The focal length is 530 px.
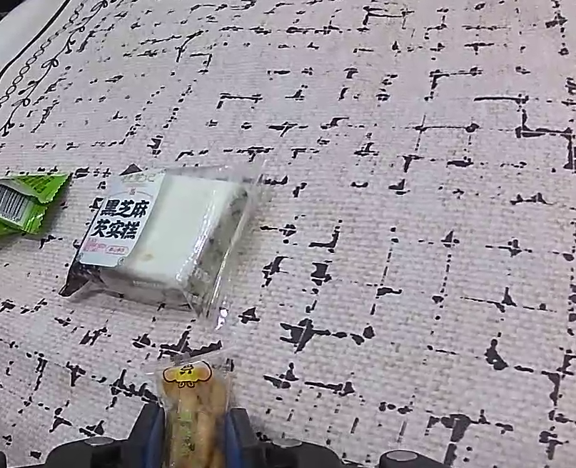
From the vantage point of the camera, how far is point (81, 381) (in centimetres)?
18.7

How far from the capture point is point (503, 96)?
0.207 metres

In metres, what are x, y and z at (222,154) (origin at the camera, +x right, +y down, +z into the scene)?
(-0.029, -0.036, 0.236)

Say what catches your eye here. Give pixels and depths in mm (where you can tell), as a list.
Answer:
- crumpled green packet [14,205]: 236 mm
- clear-wrapped white sesame cake [164,238]
- narrow yellow snack pack [191,431]: 123 mm
- patterned bedspread [466,175]: 187 mm

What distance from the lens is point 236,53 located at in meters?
0.283

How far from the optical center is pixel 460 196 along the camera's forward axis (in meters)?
0.182

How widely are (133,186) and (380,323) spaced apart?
115mm

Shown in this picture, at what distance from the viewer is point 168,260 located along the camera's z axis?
7.40 inches

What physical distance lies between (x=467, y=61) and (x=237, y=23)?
0.143 m

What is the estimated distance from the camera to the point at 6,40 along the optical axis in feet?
1.382

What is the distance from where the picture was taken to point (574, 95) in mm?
195

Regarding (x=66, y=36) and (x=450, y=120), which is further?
(x=66, y=36)

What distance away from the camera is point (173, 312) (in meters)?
0.194

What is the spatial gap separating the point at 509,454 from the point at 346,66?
0.189m

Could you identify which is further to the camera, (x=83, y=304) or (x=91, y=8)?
(x=91, y=8)

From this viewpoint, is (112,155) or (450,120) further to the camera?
(112,155)

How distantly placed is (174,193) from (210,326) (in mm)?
55

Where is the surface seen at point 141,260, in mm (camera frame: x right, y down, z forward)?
(-54, 9, 191)
